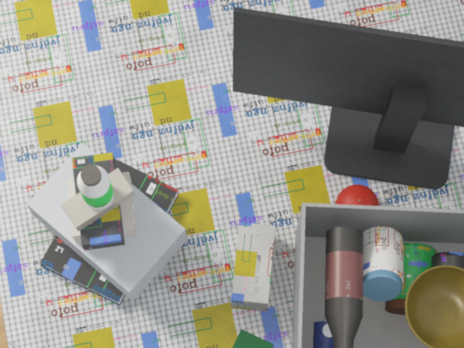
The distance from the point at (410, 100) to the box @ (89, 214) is 0.53 m.
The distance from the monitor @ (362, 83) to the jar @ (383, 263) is 0.29 m.
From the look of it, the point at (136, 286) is 2.11 m from the camera.
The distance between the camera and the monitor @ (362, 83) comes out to 2.05 m.
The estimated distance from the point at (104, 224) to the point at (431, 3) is 0.76 m.
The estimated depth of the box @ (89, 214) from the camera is 2.01 m.
